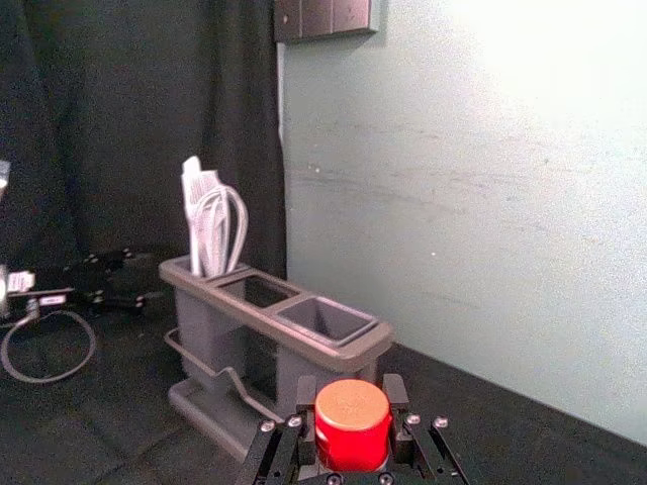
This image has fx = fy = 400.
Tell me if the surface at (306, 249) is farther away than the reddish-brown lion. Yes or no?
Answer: Not found
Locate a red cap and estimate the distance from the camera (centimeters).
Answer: (351, 420), 12.5 cm
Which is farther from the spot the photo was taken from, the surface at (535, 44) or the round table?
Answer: Not in view
